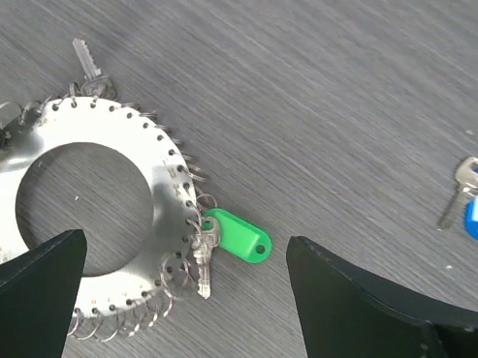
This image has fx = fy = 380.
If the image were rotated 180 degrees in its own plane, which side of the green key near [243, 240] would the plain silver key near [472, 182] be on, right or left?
left
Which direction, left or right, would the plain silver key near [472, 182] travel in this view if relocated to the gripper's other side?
left
